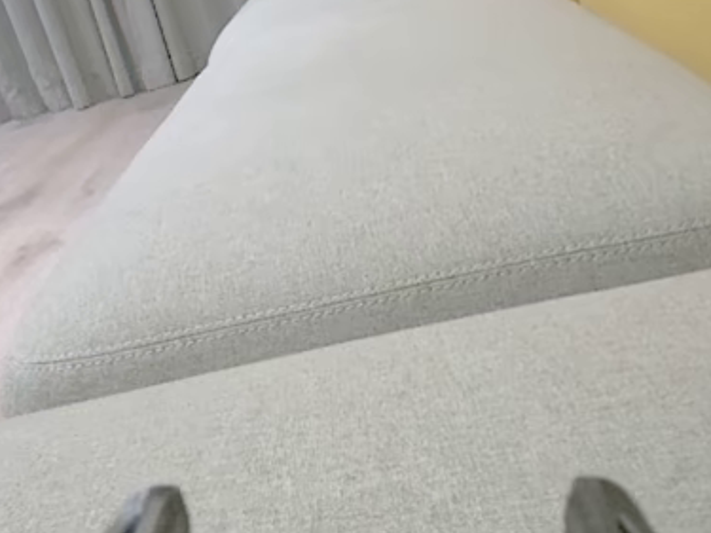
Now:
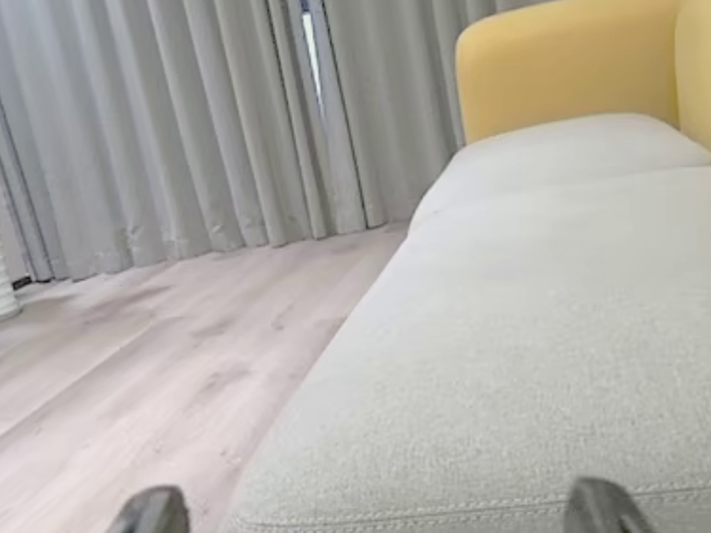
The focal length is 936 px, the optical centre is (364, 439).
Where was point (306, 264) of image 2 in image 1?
[114, 124]
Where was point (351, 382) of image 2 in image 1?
[128, 213]
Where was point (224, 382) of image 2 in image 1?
[34, 253]
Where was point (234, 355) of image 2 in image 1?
[43, 225]
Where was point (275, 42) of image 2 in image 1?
out of view
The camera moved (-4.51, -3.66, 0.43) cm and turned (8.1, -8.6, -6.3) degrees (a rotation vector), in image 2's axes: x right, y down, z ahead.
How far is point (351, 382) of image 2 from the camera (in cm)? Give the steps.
Match in image 1: (128, 213)
Lens distortion: small
Corrected for the turn = (128, 213) rotated by (-8.1, 8.6, 6.3) degrees = (295, 337)
Shift in x = 295 - 351 = -56 px
Pixels from centre = 295 - 364 = -69 px
Depth = (focal length * move right - pixels from centre * move ahead) / shift = (936 * (-4.51) - (-69) * 0.43) / (-56) = (-4221.36 - (-29.67)) / (-56) = -4191.69 / (-56) = 74.9 cm
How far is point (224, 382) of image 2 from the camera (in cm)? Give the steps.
Match in image 1: (34, 253)
Lens distortion: small
Corrected for the turn = (34, 253) rotated by (-8.1, 8.6, 6.3) degrees = (204, 367)
Shift in x = 204 - 224 = -20 px
Pixels from centre = 204 - 364 = -160 px
Depth = (focal length * move right - pixels from centre * move ahead) / shift = (936 * (-4.51) - (-160) * 0.43) / (-20) = (-4221.36 - (-68.8)) / (-20) = -4152.56 / (-20) = 207.6 cm
